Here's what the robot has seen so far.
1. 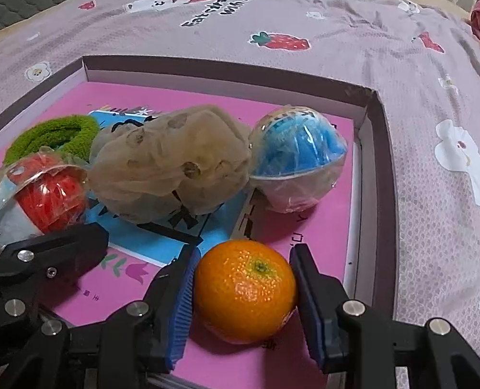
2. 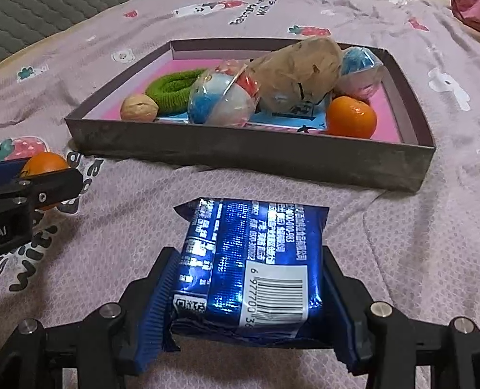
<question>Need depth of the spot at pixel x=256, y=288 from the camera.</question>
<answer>9.2 centimeters</answer>
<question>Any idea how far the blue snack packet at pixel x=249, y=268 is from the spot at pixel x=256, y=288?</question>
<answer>0.8 centimeters</answer>
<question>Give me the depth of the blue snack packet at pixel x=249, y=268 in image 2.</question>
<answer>9.7 centimeters</answer>
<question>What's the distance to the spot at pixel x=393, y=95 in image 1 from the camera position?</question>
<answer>26.4 centimeters</answer>
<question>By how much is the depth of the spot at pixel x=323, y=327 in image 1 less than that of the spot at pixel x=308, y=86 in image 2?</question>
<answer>16.3 centimeters</answer>
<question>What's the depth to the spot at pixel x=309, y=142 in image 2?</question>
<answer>18.1 centimeters</answer>
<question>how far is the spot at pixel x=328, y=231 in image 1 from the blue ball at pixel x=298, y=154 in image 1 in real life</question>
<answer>5.4 centimeters</answer>
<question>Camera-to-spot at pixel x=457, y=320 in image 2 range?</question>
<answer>6.2 centimeters</answer>
